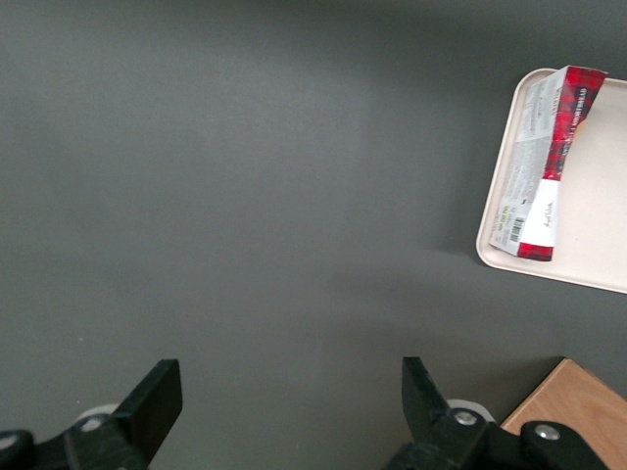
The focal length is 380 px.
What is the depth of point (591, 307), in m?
0.529
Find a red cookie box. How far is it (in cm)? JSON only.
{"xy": [545, 166], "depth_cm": 41.1}
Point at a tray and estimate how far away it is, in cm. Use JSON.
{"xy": [588, 231], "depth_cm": 51.1}
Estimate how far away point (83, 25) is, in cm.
52.9
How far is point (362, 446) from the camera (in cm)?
59.8
